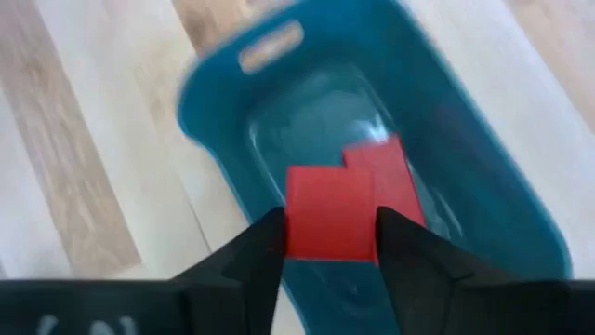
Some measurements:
Euclidean distance to the small red block near column 331, row 223 from fingertips = 1.2 centimetres
